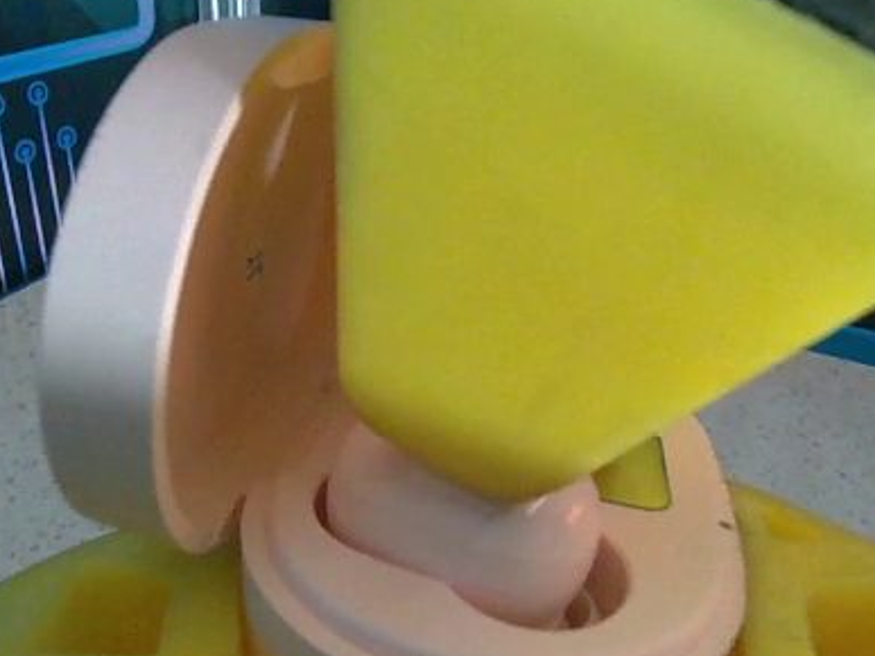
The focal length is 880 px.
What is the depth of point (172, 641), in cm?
6.1
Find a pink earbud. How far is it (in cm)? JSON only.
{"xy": [514, 559], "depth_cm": 5.8}
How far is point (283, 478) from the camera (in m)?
0.067
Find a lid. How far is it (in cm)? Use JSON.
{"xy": [188, 338], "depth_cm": 5.2}
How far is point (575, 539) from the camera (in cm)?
6.0
